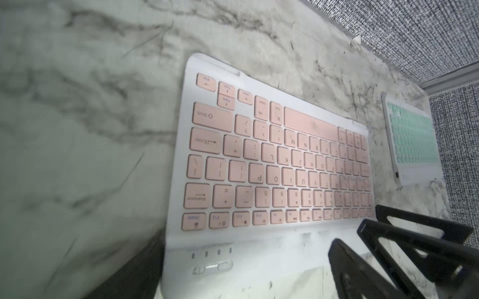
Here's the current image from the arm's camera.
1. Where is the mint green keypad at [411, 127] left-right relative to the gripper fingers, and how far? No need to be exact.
Right: 33 centimetres
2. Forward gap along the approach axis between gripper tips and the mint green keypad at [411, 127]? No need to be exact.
25 centimetres
